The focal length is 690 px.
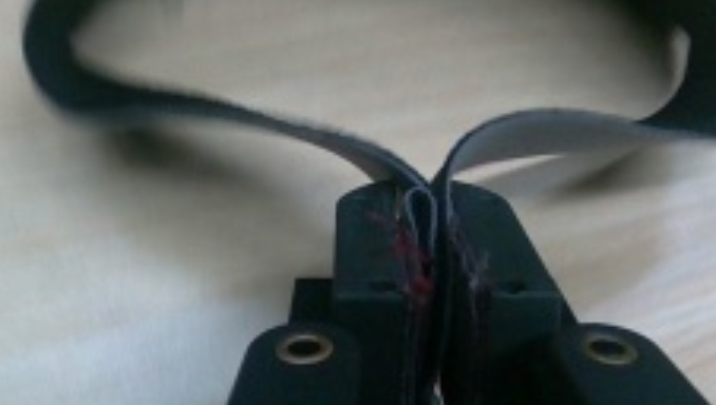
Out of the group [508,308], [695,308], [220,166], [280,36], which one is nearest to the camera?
[508,308]

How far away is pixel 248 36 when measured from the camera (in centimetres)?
18.1

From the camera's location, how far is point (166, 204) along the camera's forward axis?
0.15 metres

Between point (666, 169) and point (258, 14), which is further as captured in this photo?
point (258, 14)

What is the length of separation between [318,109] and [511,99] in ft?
0.15

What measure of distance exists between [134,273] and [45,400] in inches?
1.14

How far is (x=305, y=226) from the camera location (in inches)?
5.75

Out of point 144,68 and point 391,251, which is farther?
point 144,68

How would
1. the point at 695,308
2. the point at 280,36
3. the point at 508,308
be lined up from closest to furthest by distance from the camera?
the point at 508,308 → the point at 695,308 → the point at 280,36

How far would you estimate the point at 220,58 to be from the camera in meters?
0.17

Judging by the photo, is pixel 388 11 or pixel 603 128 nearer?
pixel 603 128

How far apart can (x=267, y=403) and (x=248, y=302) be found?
7.1 cm

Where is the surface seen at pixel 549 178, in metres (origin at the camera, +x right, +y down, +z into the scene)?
(0.042, -0.005, 0.151)

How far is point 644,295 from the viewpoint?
0.14m

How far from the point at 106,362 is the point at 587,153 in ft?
0.36

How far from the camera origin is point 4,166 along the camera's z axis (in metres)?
0.15

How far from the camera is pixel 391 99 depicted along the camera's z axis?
0.550 ft

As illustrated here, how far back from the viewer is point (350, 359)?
7.1 centimetres

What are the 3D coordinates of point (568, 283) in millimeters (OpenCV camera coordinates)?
(42, 16, 139)

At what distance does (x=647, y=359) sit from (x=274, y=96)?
0.12 metres

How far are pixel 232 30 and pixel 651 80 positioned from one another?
10.8cm

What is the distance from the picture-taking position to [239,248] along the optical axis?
5.61 inches

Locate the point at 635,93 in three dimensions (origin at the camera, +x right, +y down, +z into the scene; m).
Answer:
(0.068, -0.027, 0.171)
